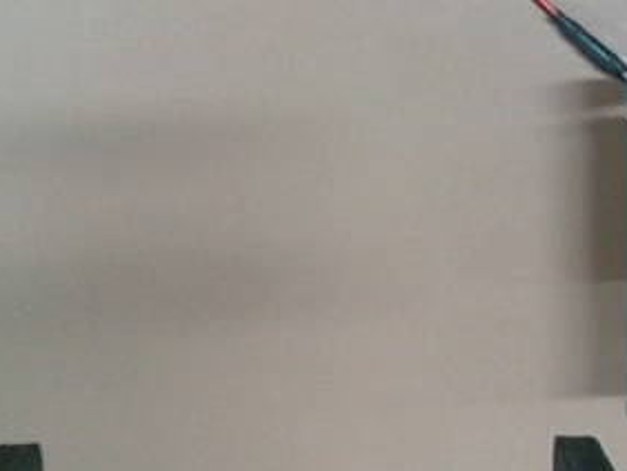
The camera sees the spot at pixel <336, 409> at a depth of 53 cm.
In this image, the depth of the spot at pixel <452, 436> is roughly 53 cm.
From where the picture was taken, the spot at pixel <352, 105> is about 48 cm away.
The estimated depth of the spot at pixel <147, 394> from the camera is 54 cm.
